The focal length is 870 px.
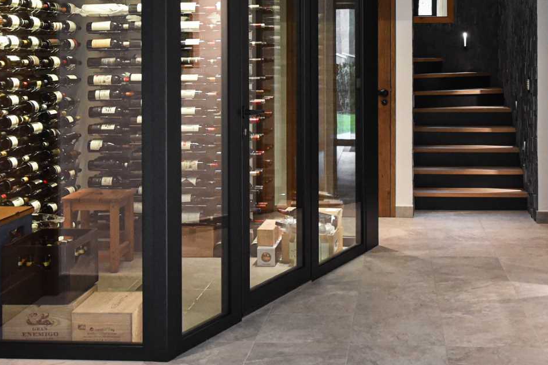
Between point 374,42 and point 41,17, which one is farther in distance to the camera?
point 374,42

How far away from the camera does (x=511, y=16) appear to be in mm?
8849

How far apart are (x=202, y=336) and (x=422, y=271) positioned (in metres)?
1.89

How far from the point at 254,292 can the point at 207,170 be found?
2.84 feet

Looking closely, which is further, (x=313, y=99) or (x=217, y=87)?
(x=313, y=99)

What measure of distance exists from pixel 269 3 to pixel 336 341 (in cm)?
186

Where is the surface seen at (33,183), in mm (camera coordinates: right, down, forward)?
(-1051, 1, 3931)

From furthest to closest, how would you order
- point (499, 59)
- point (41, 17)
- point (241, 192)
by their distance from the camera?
point (499, 59), point (241, 192), point (41, 17)

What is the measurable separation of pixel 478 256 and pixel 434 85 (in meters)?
4.11

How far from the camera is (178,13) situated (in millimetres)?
3933

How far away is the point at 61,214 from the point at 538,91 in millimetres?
4671

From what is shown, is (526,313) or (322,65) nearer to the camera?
(526,313)

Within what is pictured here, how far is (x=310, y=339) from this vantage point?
4.25 m

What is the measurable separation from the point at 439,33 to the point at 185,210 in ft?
22.6

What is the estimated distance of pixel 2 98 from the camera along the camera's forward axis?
382 cm

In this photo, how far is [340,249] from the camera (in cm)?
590

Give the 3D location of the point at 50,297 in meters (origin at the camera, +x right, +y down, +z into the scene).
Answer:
(-1.00, 0.51, 4.05)

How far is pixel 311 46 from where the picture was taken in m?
5.28

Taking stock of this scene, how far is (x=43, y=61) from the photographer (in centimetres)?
387

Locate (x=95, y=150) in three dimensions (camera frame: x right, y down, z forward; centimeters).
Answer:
(-78, -15, 392)

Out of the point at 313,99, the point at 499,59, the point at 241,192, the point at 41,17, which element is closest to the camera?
the point at 41,17

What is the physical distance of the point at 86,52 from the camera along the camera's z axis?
3869 mm

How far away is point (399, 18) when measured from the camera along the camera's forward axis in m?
7.46
